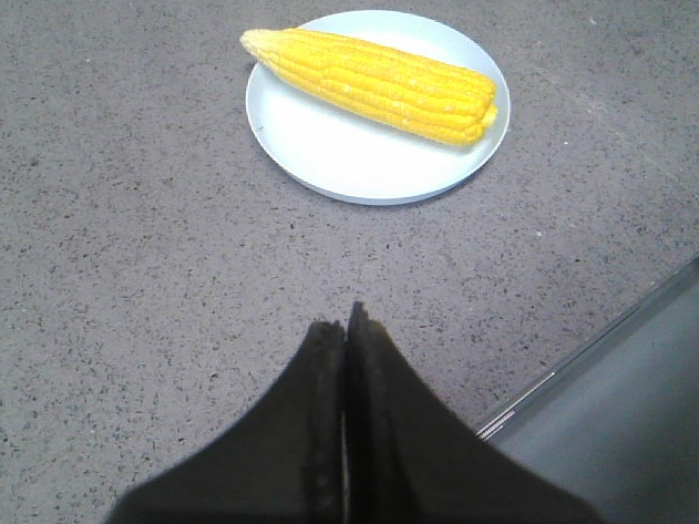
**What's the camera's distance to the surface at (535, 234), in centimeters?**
34.3 cm

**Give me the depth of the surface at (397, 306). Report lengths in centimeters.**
31.6 cm

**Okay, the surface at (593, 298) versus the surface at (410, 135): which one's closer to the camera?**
the surface at (593, 298)

